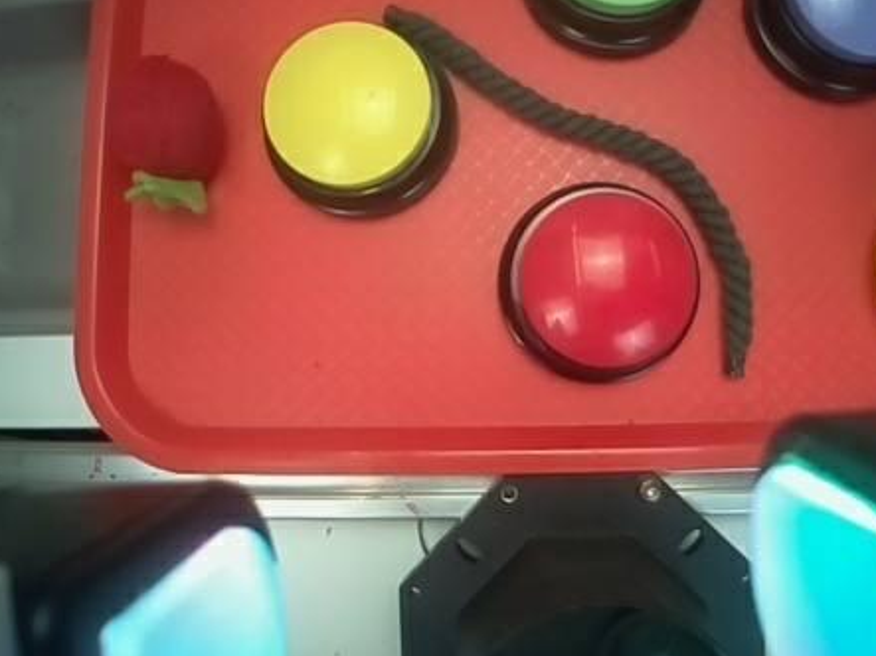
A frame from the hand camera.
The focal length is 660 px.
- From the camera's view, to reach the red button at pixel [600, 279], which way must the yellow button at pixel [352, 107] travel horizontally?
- right
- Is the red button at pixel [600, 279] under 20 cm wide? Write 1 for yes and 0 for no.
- 1
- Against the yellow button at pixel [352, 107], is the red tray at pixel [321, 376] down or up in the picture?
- down
